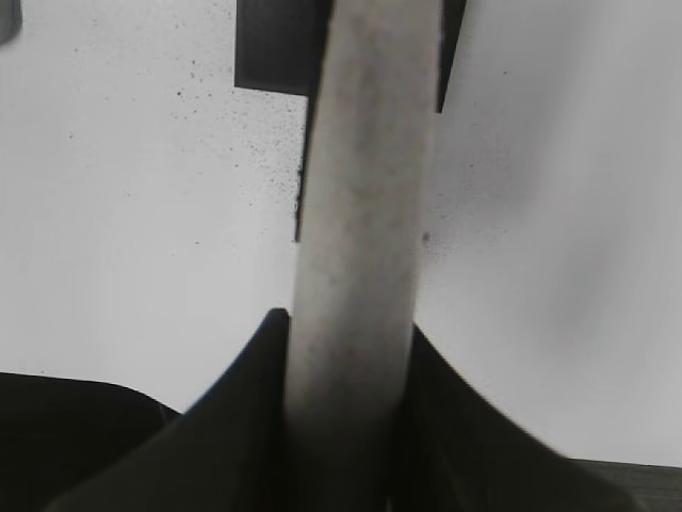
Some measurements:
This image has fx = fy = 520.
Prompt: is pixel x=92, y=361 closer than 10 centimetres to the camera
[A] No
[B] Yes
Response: [A]

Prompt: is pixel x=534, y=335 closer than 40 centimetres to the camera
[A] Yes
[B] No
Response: [A]

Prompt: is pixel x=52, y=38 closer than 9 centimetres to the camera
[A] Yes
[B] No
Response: [B]

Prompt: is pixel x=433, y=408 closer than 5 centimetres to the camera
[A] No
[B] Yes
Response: [A]

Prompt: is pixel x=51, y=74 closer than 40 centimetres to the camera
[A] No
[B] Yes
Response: [B]

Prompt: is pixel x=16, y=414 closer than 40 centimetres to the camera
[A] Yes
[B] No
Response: [A]

